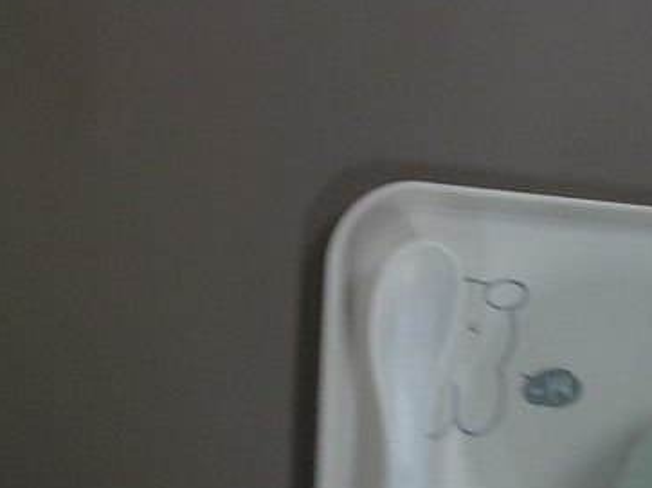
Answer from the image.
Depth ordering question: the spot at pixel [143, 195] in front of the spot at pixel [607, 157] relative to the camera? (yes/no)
Yes
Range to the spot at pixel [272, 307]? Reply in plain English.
Close to 12.5 in.
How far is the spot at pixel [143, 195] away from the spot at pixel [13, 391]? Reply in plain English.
My estimate is 3.1 in.
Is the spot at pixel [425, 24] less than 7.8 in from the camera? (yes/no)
No
